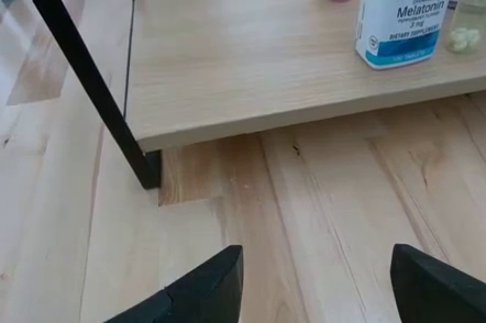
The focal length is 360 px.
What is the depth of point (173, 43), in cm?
28.0
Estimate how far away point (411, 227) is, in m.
0.23
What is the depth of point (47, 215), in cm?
23.9
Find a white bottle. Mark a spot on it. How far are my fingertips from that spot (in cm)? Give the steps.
Where the fingertips would meet: pixel (325, 260), depth ≈ 10.9 cm
White bottle: pixel (399, 23), depth ≈ 21.7 cm
Ahead = object depth - fingertip depth = 21.7 - 10.9 = 10.8 cm
Right of the fingertips ≈ 5.5 cm
Down from the fingertips ≈ -12.5 cm
Distance = sqrt(ahead^2 + right^2 + down^2) = sqrt(10.8^2 + 5.5^2 + (-12.5)^2) = 17.4 cm
